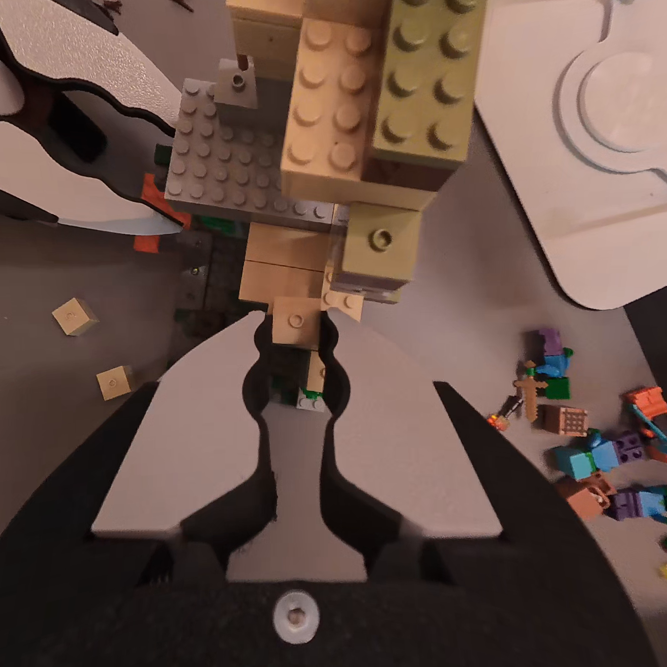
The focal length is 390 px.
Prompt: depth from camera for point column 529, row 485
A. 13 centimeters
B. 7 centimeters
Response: B

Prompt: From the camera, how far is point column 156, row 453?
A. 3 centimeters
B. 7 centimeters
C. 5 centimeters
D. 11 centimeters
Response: B

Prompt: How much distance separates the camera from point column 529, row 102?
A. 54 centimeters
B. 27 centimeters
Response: B

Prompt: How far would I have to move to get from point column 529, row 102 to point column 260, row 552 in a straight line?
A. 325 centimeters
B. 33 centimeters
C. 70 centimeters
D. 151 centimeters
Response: B

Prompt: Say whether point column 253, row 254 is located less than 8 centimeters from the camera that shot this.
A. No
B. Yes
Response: A

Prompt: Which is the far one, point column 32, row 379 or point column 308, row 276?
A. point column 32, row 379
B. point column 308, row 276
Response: A

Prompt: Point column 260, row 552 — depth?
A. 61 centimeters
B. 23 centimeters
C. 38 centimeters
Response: B

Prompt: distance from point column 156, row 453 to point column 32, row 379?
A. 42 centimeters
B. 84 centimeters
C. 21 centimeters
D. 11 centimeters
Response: C

